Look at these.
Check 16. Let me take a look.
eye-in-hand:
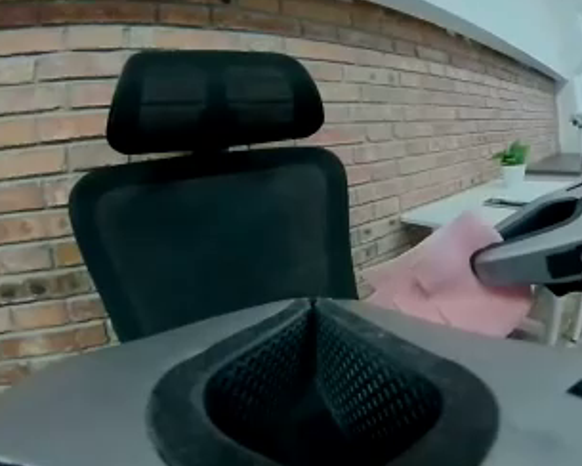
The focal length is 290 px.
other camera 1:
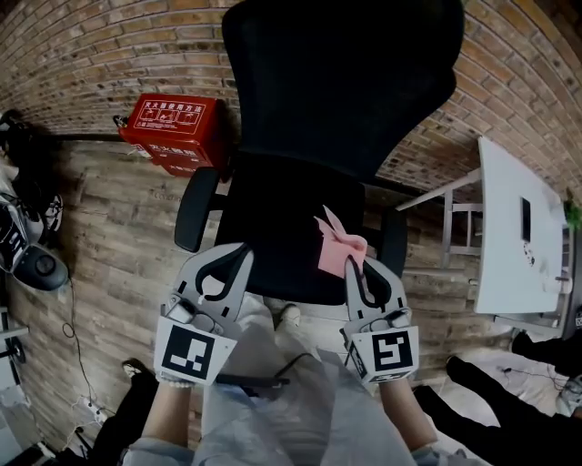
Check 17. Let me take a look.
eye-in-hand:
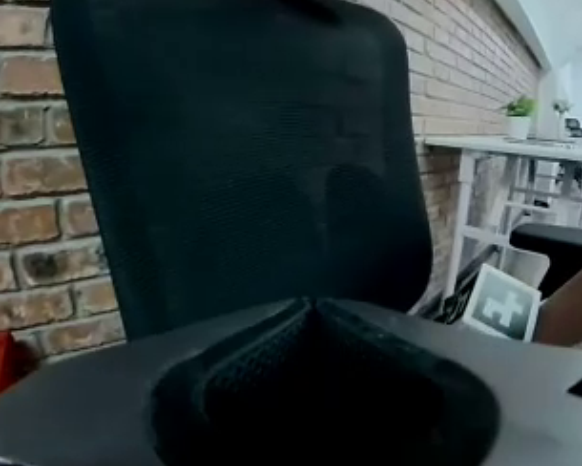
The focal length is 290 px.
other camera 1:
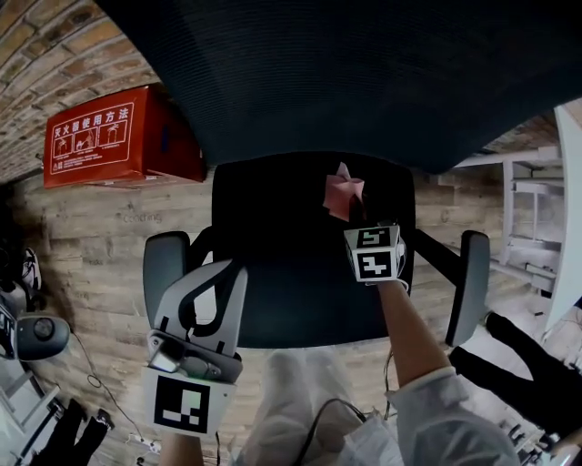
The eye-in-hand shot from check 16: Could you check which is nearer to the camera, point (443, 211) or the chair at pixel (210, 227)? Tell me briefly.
the chair at pixel (210, 227)

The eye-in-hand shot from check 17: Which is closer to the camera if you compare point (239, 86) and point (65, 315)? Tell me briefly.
Point (239, 86) is the nearer one.

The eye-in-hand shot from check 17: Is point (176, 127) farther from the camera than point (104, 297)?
No

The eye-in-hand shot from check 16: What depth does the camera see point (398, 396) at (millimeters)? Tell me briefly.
79 millimetres, roughly.

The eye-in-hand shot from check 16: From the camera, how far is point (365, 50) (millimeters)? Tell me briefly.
Its depth is about 807 millimetres.

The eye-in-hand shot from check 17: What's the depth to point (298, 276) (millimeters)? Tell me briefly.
Roughly 376 millimetres.

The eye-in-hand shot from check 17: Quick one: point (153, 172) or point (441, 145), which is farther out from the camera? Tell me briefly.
point (441, 145)

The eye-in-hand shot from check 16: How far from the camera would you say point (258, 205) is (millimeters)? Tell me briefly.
567 millimetres from the camera.

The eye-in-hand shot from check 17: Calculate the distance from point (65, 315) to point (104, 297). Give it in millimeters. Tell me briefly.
Roughly 65 millimetres in a straight line.

